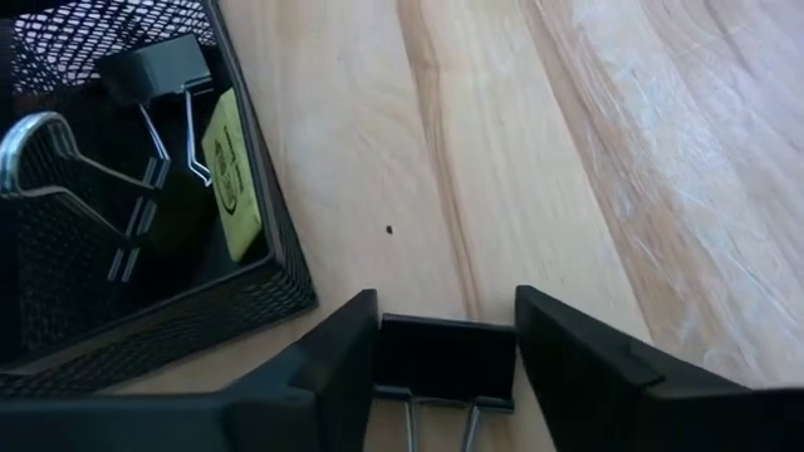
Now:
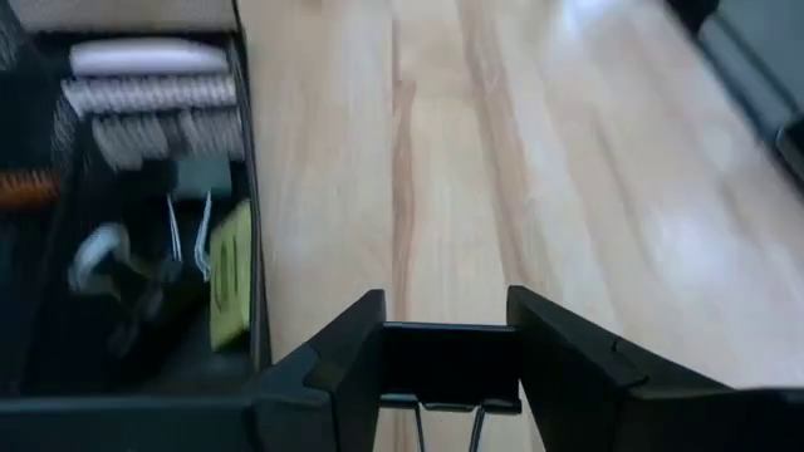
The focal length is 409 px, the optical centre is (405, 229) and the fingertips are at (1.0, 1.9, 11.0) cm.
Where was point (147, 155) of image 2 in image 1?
[96, 52]
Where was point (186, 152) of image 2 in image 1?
[143, 39]
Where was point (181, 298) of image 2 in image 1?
[189, 209]
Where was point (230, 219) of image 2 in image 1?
[217, 113]
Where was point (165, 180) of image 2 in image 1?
[130, 82]
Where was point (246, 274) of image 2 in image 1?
[247, 167]
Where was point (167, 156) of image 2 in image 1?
[122, 49]
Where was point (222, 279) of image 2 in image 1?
[225, 178]
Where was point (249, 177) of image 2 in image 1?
[227, 63]
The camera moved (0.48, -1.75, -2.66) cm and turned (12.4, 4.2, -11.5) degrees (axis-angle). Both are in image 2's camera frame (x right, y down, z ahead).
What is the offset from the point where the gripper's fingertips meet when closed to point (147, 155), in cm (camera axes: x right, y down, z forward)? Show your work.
In image 1: (96, 52)
Lens distortion: small
Without the rotation = (96, 52) rotated by (-12.4, -4.2, 11.5) degrees = (108, 85)
Parallax in y = 85 − 155 = -70 px
Pixels from centre = 85 − 229 = -144 px
Depth = (focal length × move down − pixels from centre × move ahead) ÷ parallax = (409 × (-1.75) − (-144) × (-2.66)) ÷ (-70) = (-715.75 − 383.04) ÷ (-70) = -1098.79 ÷ (-70) = 15.7 cm
Right of the camera = (x − centre x) × depth ÷ focal length = (147 − 405) × 15.7 ÷ 409 = -9.9 cm
Down from the camera = (y − centre y) × depth ÷ focal length = (155 − 229) × 15.7 ÷ 409 = -2.8 cm
From the fingertips = (right, down, depth) − fingertips = (-9.9, -2.8, 15.7) − (1.0, 1.9, 11.0) = (-10.9, -4.7, 4.7) cm
Would the fingertips close on that exact spot? no
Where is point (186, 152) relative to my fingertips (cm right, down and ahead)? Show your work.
In image 1: (143, 39)
Lens distortion: small
Without the rotation = (143, 39) rotated by (-12.4, -4.2, 11.5) degrees = (158, 84)
Parallax in y = 84 − 152 = -68 px
Pixels from centre = 84 − 229 = -145 px
Depth = (focal length × move down − pixels from centre × move ahead) ÷ parallax = (409 × (-1.75) − (-145) × (-2.66)) ÷ (-68) = (-715.75 − 385.7) ÷ (-68) = -1101.45 ÷ (-68) = 16.2 cm
Right of the camera = (x − centre x) × depth ÷ focal length = (186 − 405) × 16.2 ÷ 409 = -8.7 cm
Down from the camera = (y − centre y) × depth ÷ focal length = (152 − 229) × 16.2 ÷ 409 = -3.0 cm
From the fingertips = (right, down, depth) − fingertips = (-8.7, -3.0, 16.2) − (1.0, 1.9, 11.0) = (-9.7, -4.9, 5.2) cm
Would the fingertips close on that exact spot? no
